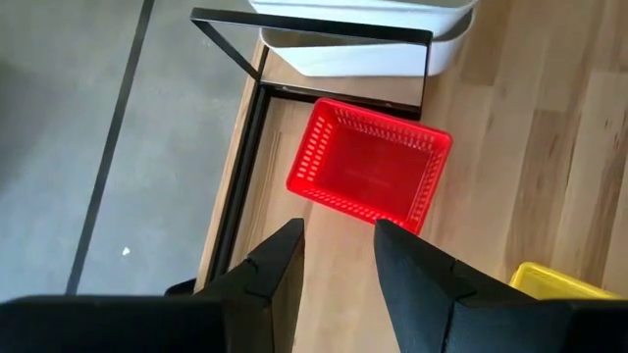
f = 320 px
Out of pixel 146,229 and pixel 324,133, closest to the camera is pixel 324,133.
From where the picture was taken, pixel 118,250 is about 60.5 in away.
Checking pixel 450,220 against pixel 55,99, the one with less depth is pixel 450,220.
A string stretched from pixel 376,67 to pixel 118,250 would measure 65.2 in.
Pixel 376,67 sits 12.7 in from the camera.
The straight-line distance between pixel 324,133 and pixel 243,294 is 13.5 in.
